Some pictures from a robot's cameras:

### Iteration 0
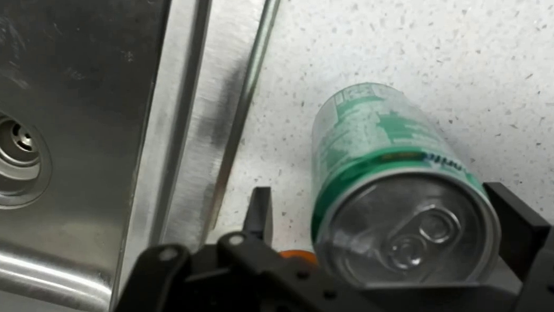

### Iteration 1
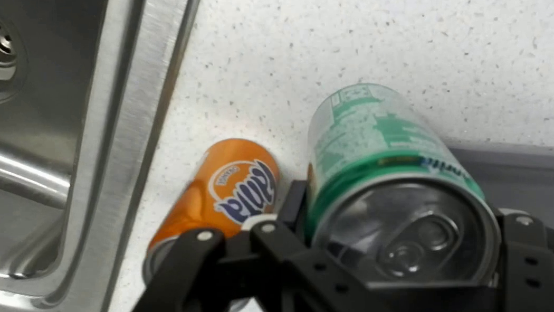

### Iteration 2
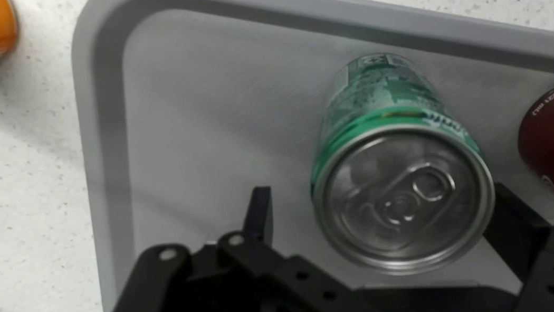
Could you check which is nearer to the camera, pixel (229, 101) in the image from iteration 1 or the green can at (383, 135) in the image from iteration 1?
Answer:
The green can at (383, 135) in the image from iteration 1.
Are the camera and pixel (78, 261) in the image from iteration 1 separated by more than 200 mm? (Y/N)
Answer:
Y.

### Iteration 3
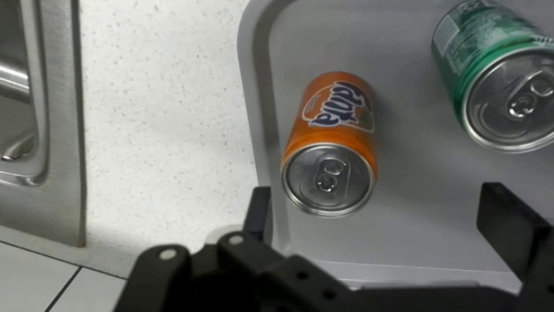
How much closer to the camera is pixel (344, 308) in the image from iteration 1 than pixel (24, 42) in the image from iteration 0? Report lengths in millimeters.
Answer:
263 mm.
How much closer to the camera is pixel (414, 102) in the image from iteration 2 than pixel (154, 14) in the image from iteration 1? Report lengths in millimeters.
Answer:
111 mm.
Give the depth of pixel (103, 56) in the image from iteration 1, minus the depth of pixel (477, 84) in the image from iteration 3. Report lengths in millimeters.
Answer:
79 mm.
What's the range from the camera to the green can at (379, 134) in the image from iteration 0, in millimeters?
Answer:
Approximately 131 mm.
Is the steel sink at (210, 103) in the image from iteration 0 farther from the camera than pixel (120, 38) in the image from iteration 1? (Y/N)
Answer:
N.
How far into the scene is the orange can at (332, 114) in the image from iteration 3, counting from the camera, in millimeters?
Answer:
Approximately 228 mm.
